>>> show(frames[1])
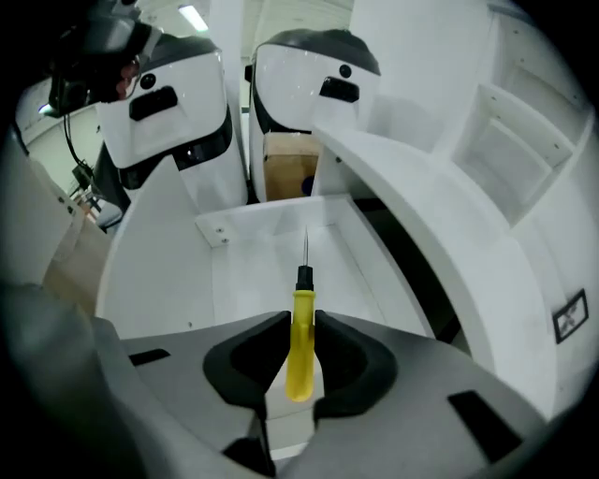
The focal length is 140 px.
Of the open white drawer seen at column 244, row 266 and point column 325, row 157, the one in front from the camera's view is point column 325, row 157.
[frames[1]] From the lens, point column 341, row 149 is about 14.4cm away.
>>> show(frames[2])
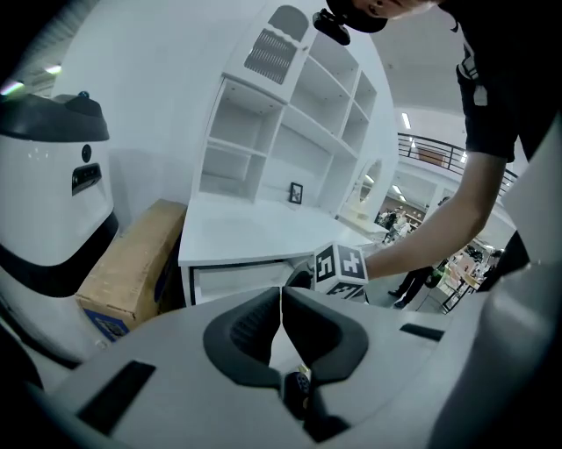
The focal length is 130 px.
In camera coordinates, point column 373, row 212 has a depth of 215.3cm.
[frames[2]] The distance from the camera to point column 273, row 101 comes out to 46.4cm.
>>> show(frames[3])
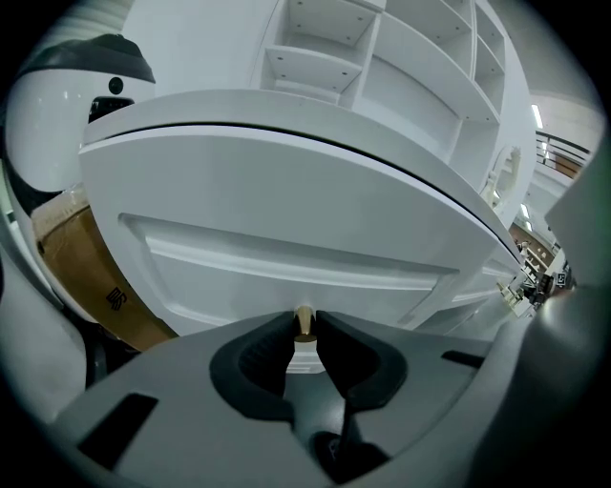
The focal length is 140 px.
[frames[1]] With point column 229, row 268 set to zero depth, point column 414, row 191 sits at -14.9cm.
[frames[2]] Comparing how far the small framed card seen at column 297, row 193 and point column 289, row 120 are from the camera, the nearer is point column 289, row 120.
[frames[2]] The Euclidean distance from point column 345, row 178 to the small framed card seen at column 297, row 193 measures 43.3cm.
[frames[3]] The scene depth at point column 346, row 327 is 8.1cm.
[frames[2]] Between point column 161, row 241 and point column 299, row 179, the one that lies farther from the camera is point column 299, row 179.
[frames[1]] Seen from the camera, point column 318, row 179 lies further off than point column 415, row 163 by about 9.5cm.
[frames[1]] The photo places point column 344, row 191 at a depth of 30.0cm.
